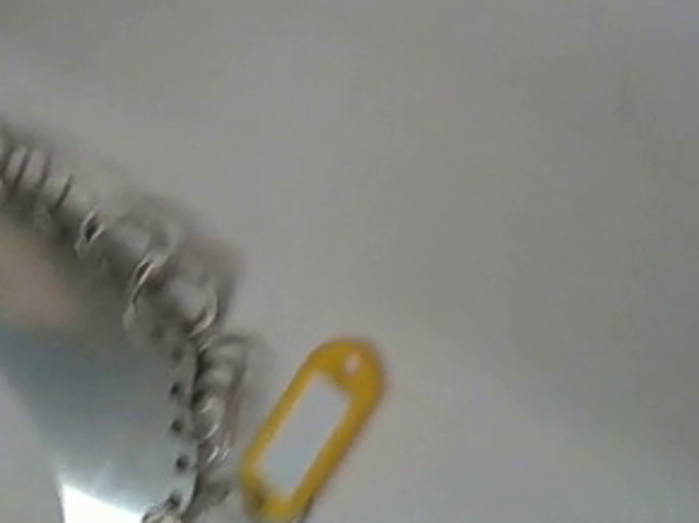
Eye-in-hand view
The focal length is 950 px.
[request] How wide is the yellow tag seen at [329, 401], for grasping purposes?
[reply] About 22mm
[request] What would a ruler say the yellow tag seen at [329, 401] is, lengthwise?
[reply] About 50mm
